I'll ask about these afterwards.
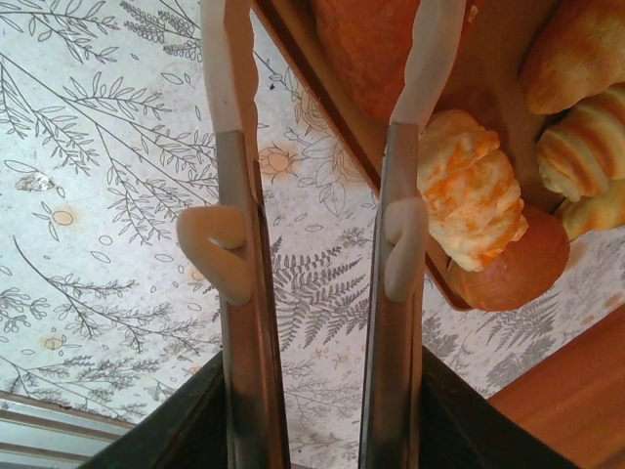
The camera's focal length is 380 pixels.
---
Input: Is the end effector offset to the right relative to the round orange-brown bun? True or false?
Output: false
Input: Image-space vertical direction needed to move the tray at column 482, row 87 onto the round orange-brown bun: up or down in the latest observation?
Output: down
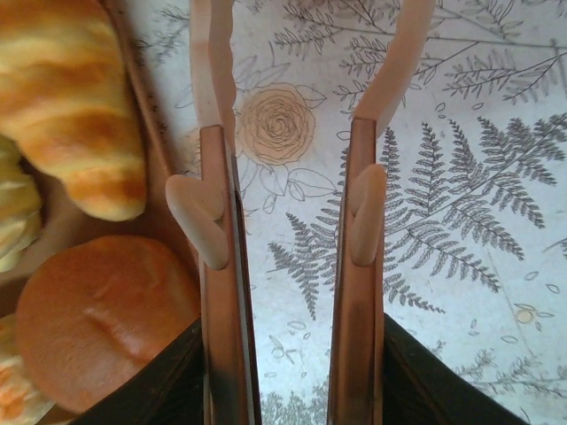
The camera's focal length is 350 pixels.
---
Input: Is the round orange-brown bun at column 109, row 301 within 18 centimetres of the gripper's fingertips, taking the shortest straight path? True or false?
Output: true
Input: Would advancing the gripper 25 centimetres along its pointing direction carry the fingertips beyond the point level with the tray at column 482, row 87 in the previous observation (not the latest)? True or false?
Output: true
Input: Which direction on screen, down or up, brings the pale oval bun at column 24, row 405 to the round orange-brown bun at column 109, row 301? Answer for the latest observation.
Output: up
